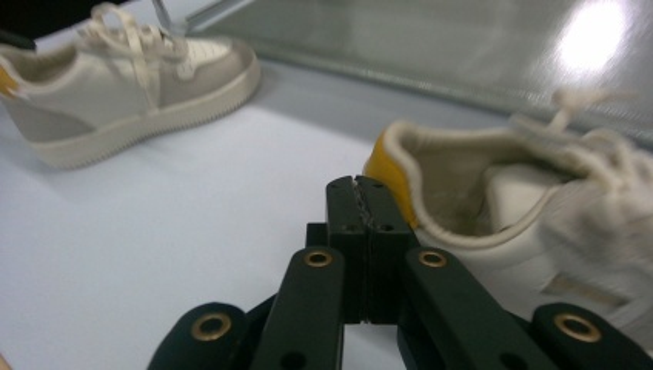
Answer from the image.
lens-to-pixel (187, 171) distance (centimetres)	21.0
pixel (365, 299) vs pixel (204, 225) nearer	pixel (365, 299)
pixel (378, 289) depth estimate (centimetres)	7.7
point-to-point distance pixel (615, 59)–pixel (83, 82) (centimetres)	35.4
lens-to-pixel (204, 70) distance (centimetres)	22.4
farther one between pixel (83, 82) and pixel (615, 59)	pixel (615, 59)
estimated 3D distance, pixel (204, 225) to pixel (378, 289) (centimetres)	13.0
